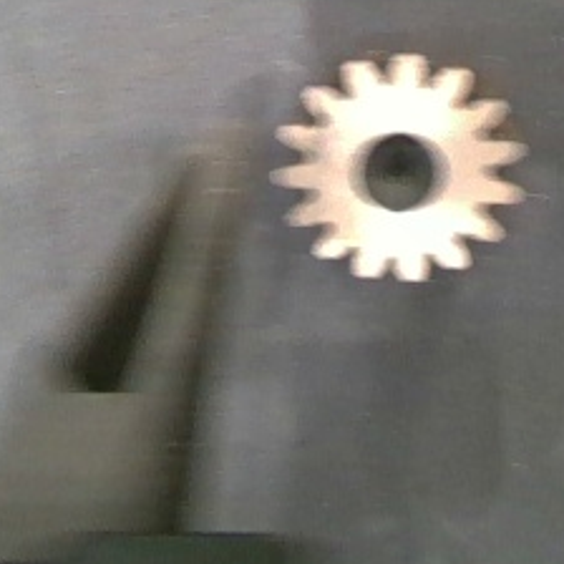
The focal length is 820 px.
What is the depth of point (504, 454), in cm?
19.0
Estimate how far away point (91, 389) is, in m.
0.080
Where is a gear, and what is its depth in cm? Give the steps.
Position in the image: (394, 174)
Endpoints: (393, 265), (405, 56)
Apparent span = √((405 - 393)² + (265 - 56)²) = 209 px
Actual span ≈ 4.0 cm
Distance from the camera = focal length · actual span / apparent span = 820 · 4.0 / 209 = 15.7 cm
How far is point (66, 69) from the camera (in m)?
0.166
